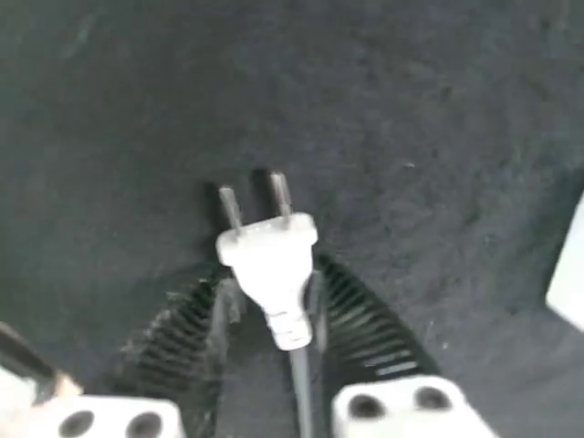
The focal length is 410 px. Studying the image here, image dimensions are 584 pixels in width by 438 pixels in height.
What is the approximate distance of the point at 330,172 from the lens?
0.108 metres

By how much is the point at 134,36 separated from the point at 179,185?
3.5 centimetres

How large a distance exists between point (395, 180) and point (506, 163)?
31 mm

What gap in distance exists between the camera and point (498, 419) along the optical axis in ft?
0.517

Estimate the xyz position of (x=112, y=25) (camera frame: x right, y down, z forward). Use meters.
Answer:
(-0.037, -0.040, 0.089)

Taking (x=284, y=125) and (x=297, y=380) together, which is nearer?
(x=284, y=125)

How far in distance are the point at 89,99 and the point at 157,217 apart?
32mm

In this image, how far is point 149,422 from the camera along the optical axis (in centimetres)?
7.2

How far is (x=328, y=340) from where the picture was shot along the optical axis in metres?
0.095

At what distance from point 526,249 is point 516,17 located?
0.066 metres

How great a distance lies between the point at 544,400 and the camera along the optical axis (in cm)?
15.6

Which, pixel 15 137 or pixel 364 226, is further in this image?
pixel 364 226

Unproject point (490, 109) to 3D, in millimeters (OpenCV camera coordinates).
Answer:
(52, -27, 106)

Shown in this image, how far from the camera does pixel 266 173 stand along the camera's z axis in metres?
0.106

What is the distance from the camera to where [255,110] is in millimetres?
99

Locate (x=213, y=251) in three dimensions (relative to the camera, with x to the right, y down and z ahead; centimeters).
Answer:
(-2.0, 1.1, 11.3)

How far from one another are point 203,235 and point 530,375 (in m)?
0.128

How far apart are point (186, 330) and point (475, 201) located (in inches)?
3.33

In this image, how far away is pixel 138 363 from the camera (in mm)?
85

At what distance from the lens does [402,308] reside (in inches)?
5.12
